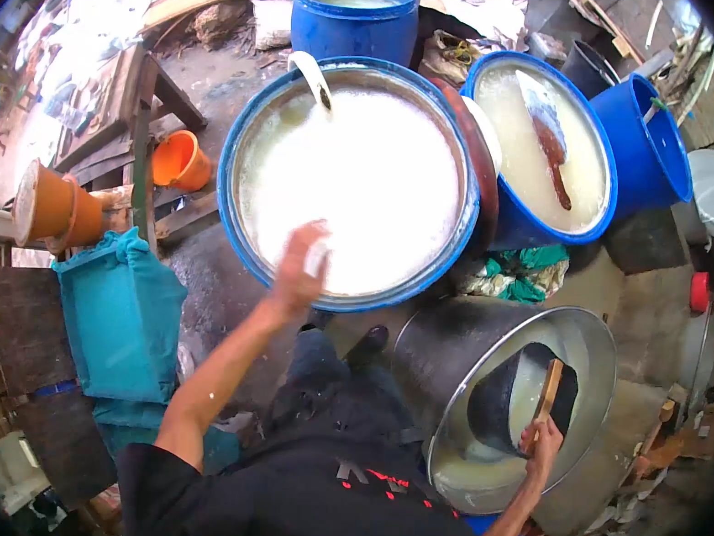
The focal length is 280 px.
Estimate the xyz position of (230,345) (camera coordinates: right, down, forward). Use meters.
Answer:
(-0.181, 0.112, 0.359)

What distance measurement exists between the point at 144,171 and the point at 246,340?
1.108m

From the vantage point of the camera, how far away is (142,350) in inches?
25.59

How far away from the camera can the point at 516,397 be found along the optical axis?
0.549m

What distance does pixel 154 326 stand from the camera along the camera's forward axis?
2.243 feet

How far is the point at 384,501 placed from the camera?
7.45 inches

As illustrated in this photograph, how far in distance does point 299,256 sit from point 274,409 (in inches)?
10.10

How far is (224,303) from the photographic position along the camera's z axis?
4.579 ft

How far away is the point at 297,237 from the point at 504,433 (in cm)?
58.1

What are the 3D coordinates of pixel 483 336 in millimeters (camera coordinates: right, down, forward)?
(372, 201, 746)

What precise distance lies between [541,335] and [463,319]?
29.5 centimetres

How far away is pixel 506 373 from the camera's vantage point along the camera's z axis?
0.552 meters

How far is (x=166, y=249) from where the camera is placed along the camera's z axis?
1.367m

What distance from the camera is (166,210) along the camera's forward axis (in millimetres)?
1530

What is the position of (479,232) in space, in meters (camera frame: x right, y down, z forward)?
(0.336, -0.096, 0.710)

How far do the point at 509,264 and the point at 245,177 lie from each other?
1.215m

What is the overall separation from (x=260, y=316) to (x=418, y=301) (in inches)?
45.89

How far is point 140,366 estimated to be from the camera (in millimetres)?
640
